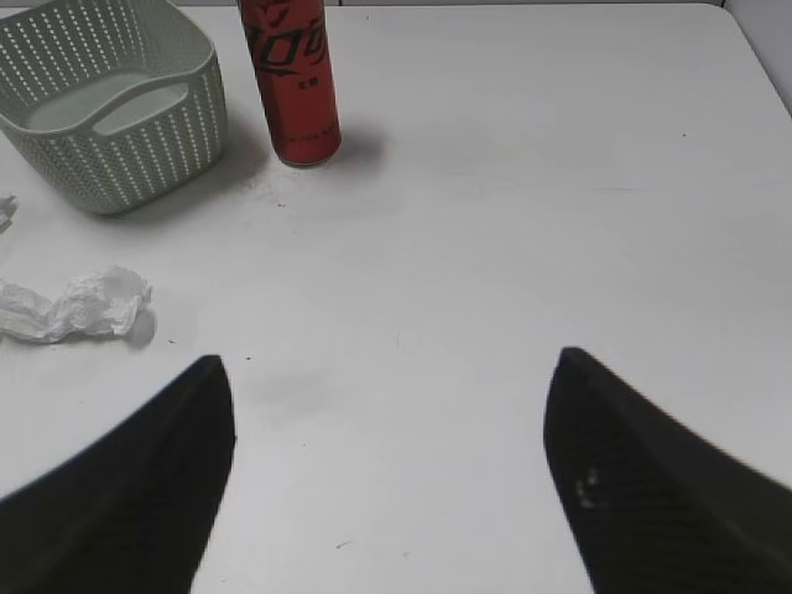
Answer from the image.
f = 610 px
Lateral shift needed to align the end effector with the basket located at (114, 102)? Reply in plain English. Taken left-right from the claw, the basket located at (114, 102) is located 167 mm to the left.
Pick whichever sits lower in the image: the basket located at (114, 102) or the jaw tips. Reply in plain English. In the image, the jaw tips appear lower than the basket located at (114, 102).
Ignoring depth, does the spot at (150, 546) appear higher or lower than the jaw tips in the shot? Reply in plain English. In the shot, the spot at (150, 546) appears lower than the jaw tips.
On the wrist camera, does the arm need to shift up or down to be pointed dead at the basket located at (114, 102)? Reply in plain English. In the wrist camera frame, the gripper points at the basket located at (114, 102) by going up.
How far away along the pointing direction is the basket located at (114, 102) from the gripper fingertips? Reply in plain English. Along the tool axis, the basket located at (114, 102) sits beyond the tool tip by 296 mm.
